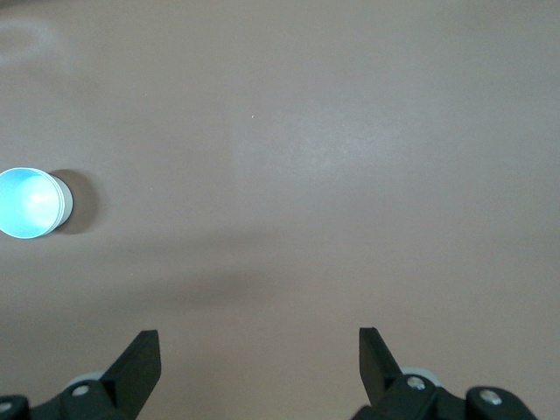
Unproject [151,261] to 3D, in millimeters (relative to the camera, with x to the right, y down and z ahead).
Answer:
(-245, 94, 635)

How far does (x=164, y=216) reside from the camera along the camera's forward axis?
628mm

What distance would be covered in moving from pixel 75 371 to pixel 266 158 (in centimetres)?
55.5

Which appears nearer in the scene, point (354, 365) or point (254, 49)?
point (254, 49)

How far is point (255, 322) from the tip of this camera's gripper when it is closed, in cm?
50.4

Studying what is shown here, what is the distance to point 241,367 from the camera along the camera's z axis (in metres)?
0.652

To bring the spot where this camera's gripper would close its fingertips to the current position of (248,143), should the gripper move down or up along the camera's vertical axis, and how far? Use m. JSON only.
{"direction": "up", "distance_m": 0.184}

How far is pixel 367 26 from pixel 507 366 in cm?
69.0

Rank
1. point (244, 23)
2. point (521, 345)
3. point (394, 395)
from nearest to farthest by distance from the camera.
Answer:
point (394, 395), point (244, 23), point (521, 345)

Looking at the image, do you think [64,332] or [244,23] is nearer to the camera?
[244,23]

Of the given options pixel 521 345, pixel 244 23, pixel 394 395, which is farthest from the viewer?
pixel 521 345

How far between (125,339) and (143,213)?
0.248 metres

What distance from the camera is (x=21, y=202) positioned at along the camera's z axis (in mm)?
601

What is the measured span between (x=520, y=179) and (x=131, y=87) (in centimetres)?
72.9

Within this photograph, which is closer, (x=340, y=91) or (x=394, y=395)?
(x=394, y=395)

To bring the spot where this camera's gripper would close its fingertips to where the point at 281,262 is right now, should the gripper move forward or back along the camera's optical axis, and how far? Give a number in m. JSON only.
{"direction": "forward", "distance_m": 0.469}

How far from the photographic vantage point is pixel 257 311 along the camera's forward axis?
642 millimetres

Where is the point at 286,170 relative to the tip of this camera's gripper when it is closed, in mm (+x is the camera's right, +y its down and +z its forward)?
(19, -135, 454)

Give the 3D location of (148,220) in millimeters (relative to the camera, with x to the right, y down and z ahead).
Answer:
(-249, 18, 629)

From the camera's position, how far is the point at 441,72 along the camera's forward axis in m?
0.601

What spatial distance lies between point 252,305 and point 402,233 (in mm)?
311

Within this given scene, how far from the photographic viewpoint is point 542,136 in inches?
24.00

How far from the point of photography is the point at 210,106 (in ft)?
2.000

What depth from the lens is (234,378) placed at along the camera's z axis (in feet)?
2.146

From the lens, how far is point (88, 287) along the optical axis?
640mm

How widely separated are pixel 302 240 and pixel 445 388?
1.328 feet

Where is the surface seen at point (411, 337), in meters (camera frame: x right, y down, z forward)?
(0.248, 0.241, 0.644)
